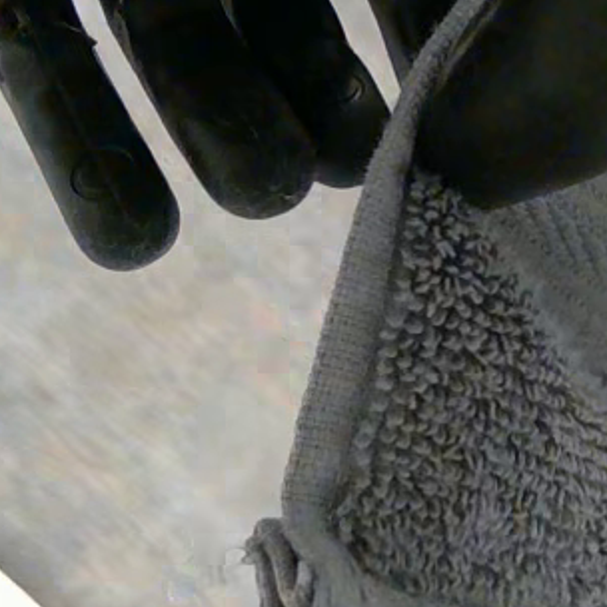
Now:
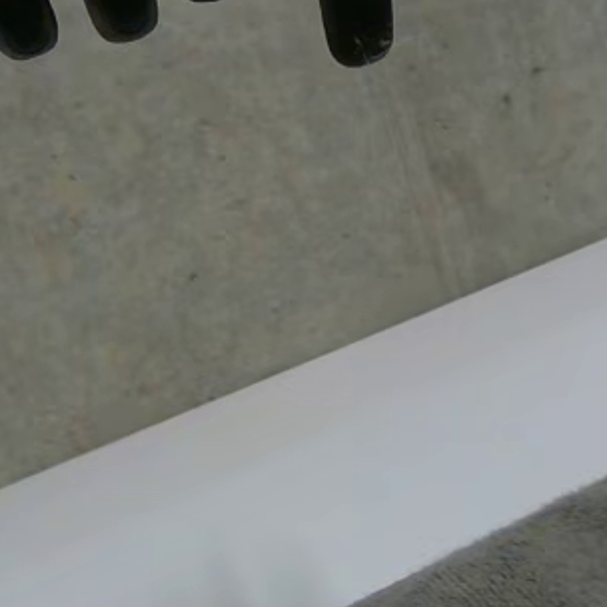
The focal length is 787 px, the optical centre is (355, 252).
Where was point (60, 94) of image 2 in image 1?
[230, 244]
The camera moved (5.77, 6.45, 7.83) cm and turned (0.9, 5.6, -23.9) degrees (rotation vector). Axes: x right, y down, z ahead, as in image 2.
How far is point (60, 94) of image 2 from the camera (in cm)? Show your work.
Match in image 1: (230, 244)
Lens distortion: small
With the camera's turn undone = (230, 244) rotated by (-0.9, -5.6, 23.9) degrees = (164, 189)
Disparity in x = 164 − 60 = 104 px
Pixels from centre = 164 − 355 = -191 px
Depth = (focal length × move right − pixels from centre × move ahead) ÷ disparity = (787 × 5.77 − (-191) × 7.83) ÷ 104 = (4540.99 − (-1495.53)) ÷ 104 = 6036.52 ÷ 104 = 58.0 cm
